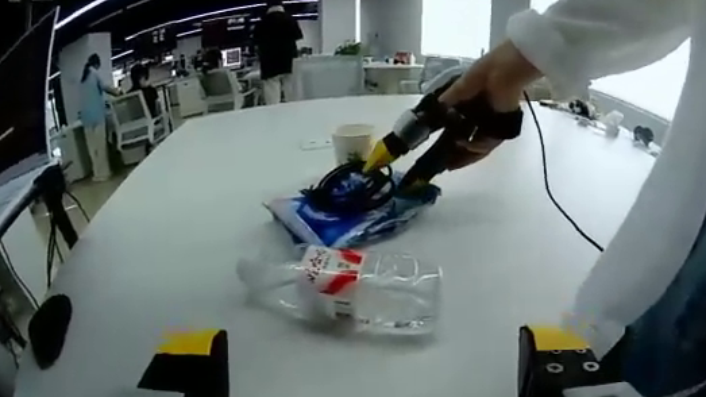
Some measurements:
[INFO] grip width for the bottle: 6 cm
[INFO] farthest of the cup at (351, 138) and the bottle: the cup
[INFO] Euclidean distance the blue plastic packet at (312, 226) to the cup at (351, 138): 17 cm
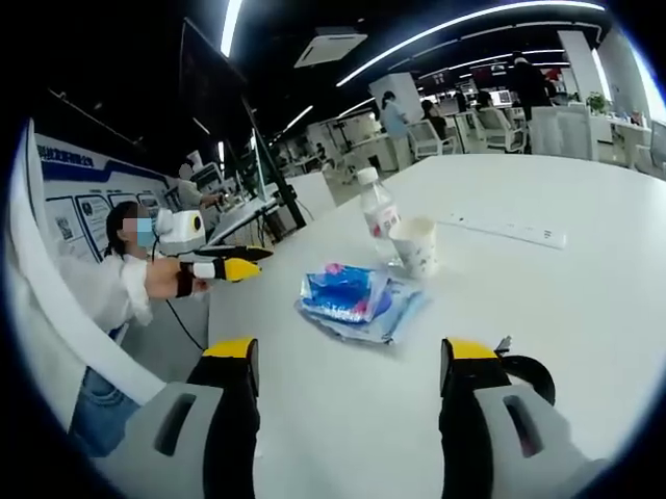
[INFO] grip width for the cup: 6 cm
[INFO] Euclidean distance the cup at (412, 236) to the blue packet at (346, 293): 13 cm
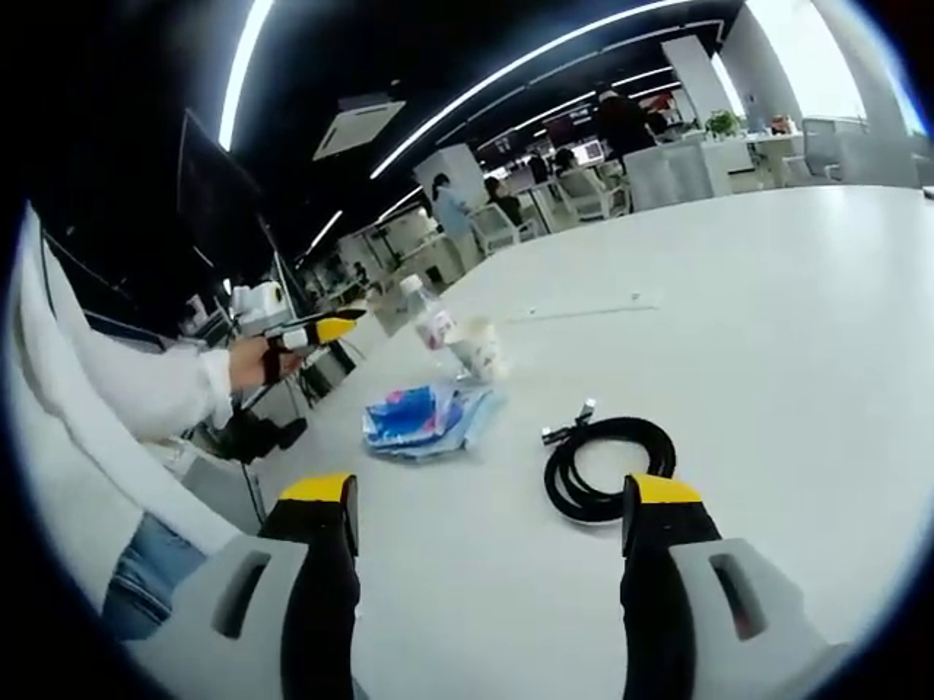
[INFO] grip width for the paper cup: 6 cm
[INFO] Euclidean distance the long white strip at (488, 80) to the paper cup at (472, 341): 458 cm
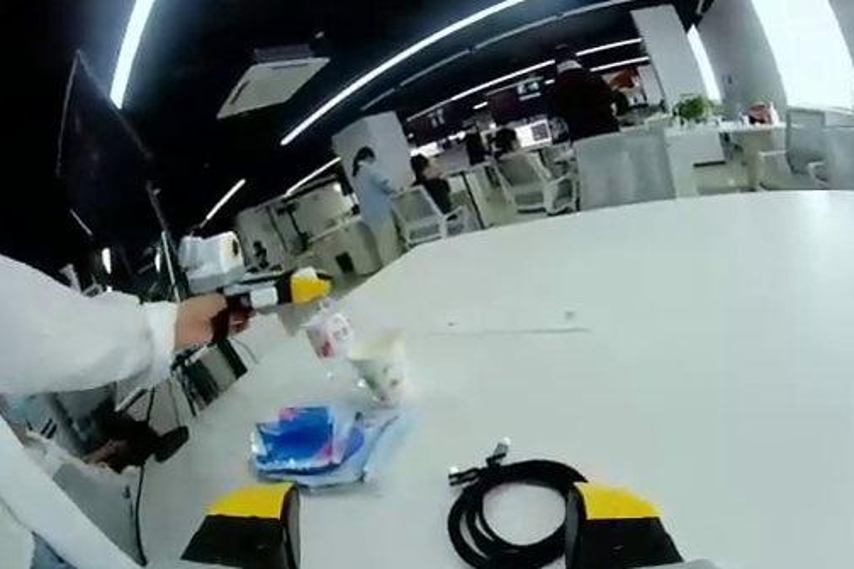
[INFO] Euclidean distance the long white strip at (418, 46) to the paper cup at (377, 357): 457 cm
